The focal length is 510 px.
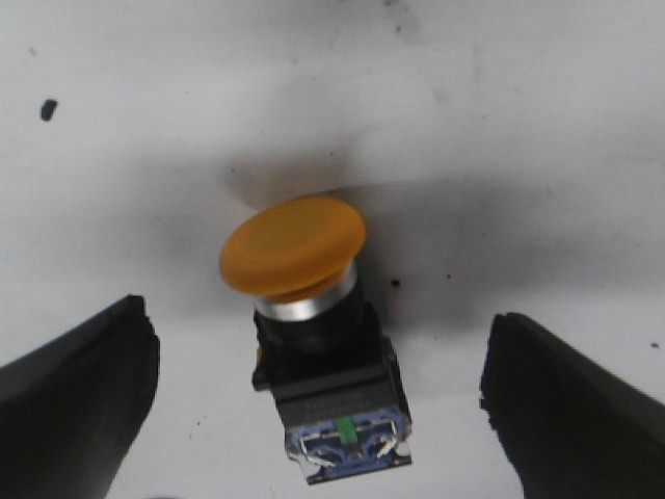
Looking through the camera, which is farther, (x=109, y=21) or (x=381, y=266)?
(x=381, y=266)

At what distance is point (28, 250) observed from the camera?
0.147 meters

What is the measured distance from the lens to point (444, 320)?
0.534 ft

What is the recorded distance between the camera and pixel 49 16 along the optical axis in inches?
4.87

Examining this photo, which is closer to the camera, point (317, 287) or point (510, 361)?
point (510, 361)

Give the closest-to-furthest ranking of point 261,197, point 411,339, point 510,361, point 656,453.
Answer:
1. point 656,453
2. point 510,361
3. point 261,197
4. point 411,339

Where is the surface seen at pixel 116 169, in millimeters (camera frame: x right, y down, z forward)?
(-59, -15, 139)

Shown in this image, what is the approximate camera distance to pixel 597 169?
0.475 ft

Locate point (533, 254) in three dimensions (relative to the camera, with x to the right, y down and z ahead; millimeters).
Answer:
(60, 8, 155)

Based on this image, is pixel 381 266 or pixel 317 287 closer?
pixel 317 287

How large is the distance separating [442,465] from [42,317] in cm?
14.5

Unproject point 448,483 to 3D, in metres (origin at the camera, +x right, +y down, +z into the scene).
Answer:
(0.043, 0.096, 0.191)

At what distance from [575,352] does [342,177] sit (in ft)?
0.250

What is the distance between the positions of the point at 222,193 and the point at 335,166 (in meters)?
0.032

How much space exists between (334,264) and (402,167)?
3.8 cm

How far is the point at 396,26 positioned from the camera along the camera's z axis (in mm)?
128

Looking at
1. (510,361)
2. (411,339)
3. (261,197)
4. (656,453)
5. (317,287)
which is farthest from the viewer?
(411,339)

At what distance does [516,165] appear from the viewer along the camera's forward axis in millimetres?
144

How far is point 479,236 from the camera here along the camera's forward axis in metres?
0.152

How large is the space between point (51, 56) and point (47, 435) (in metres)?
0.095

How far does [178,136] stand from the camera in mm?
136

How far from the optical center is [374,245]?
0.498ft
